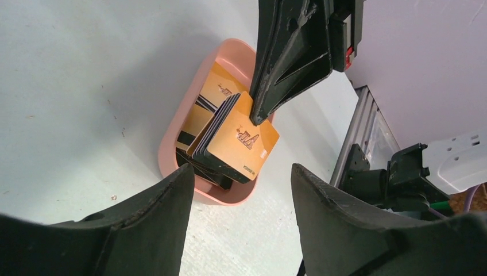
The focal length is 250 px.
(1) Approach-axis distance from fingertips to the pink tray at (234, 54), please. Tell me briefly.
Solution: 0.197 m or so.
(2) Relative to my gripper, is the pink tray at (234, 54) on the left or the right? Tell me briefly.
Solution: That's left.
